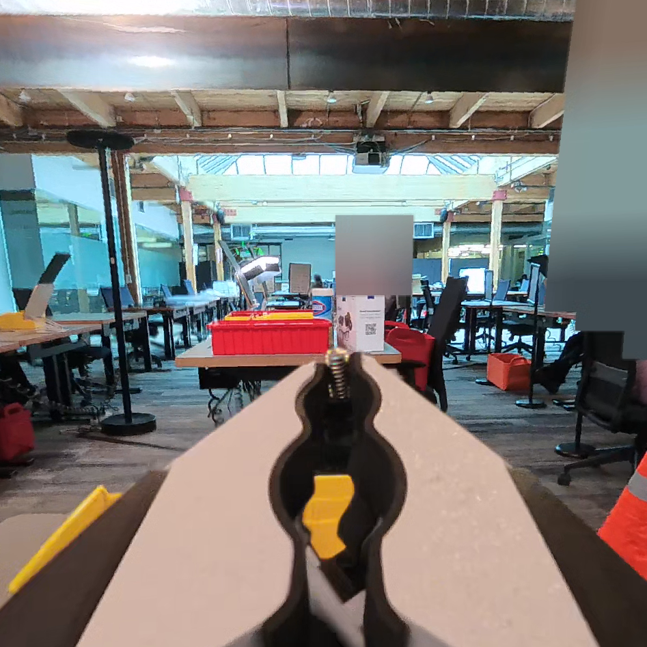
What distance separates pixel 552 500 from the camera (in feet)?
0.274

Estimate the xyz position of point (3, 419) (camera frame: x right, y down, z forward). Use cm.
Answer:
(-183.8, 59.0, 317.1)

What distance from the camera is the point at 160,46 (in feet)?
14.279

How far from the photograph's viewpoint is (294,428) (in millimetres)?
103

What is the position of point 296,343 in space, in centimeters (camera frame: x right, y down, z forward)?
(-9.1, 9.1, 191.4)

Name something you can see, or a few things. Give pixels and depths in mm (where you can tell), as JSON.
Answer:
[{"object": "red bin", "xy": [266, 336], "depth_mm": 1902}, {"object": "threaded metal stud", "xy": [336, 377]}]

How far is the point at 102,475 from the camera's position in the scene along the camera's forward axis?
9.577 feet

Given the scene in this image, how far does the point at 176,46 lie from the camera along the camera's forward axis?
171.37 inches

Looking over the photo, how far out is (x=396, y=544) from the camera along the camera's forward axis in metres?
0.075

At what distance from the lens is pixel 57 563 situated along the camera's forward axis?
7.3cm

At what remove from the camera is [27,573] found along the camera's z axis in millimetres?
412
